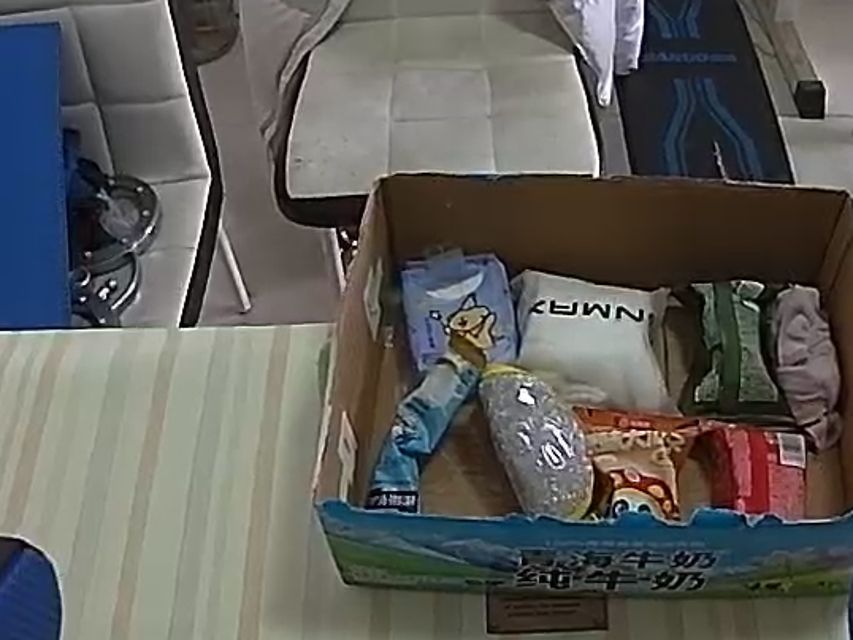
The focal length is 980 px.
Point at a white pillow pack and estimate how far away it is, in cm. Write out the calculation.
Position in the image: (595, 328)
Endpoints: (521, 334), (656, 350)
Span in pixels = sqrt((656 - 521)^2 + (350 - 334)^2) = 136 px
Real span ≈ 8.8 cm
Distance = focal length * real span / span in pixels = 980 * 8.8 / 136 = 63.4 cm
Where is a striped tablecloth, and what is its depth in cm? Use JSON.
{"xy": [127, 579], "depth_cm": 58.1}
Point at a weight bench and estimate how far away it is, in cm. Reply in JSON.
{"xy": [722, 72], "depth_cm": 175.8}
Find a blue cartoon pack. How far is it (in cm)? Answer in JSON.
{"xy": [447, 301], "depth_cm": 66.9}
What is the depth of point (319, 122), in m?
1.323
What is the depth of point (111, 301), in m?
1.116
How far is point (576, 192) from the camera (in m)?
0.648
